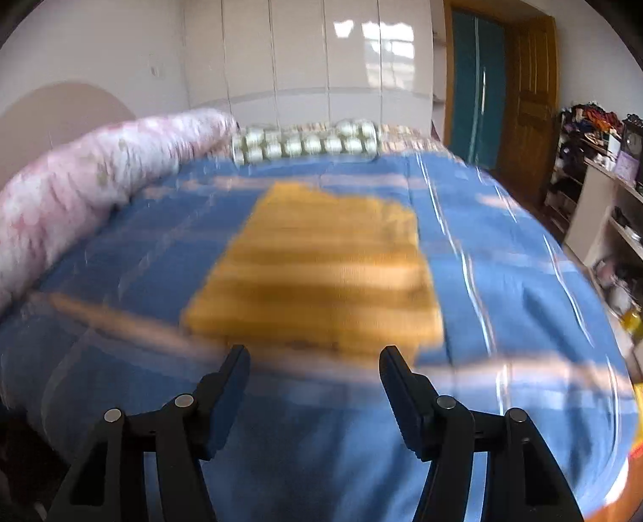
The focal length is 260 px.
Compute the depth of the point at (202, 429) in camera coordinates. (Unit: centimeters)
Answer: 5.8 centimeters
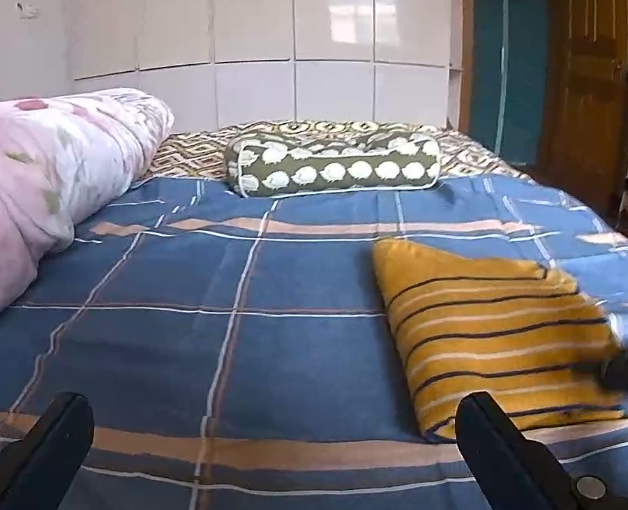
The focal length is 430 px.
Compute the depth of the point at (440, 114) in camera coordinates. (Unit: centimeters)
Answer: 224.3 centimeters
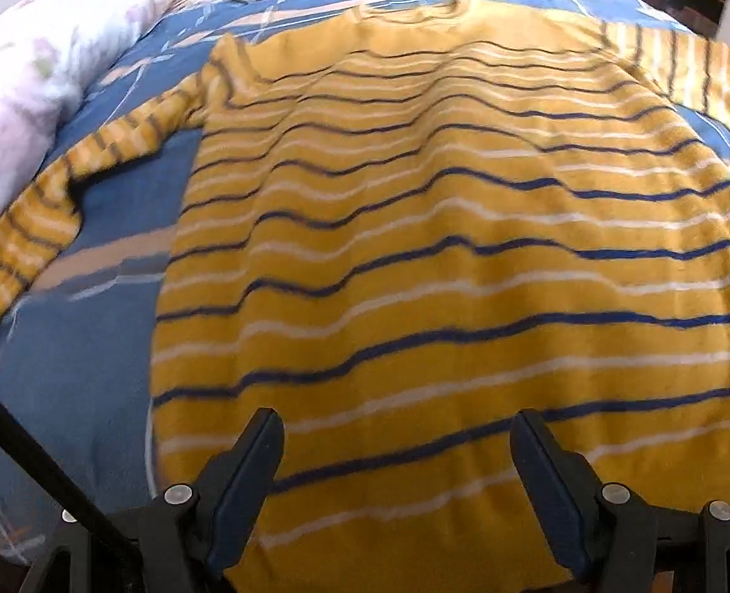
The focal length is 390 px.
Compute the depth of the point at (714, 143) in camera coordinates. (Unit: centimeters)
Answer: 20.6 centimeters
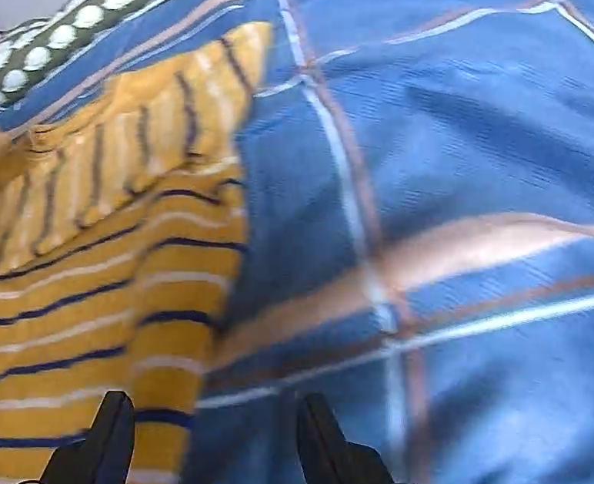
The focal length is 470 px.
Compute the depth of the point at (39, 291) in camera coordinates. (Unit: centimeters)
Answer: 24.6 centimeters
